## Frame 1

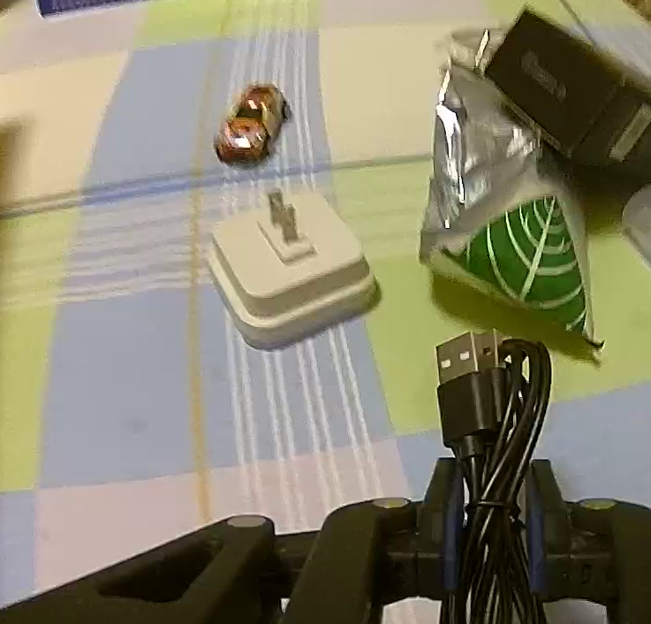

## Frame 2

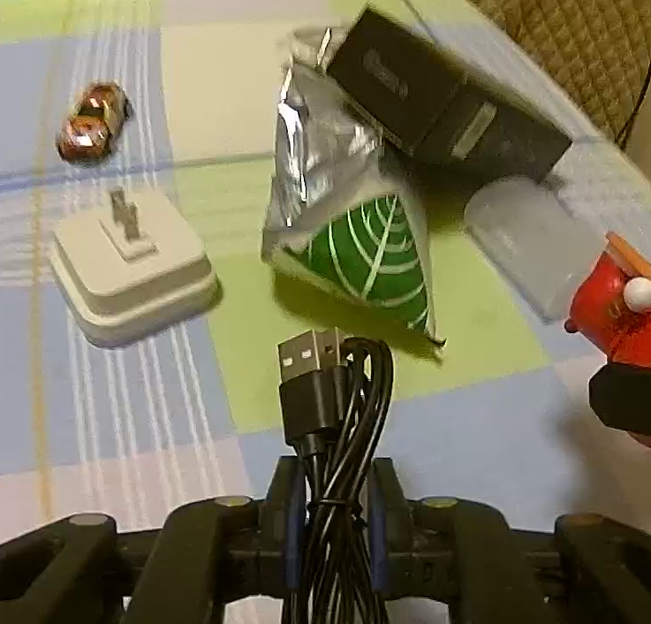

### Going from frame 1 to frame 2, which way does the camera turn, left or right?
right

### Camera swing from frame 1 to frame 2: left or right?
right

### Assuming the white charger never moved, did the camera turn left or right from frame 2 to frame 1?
left

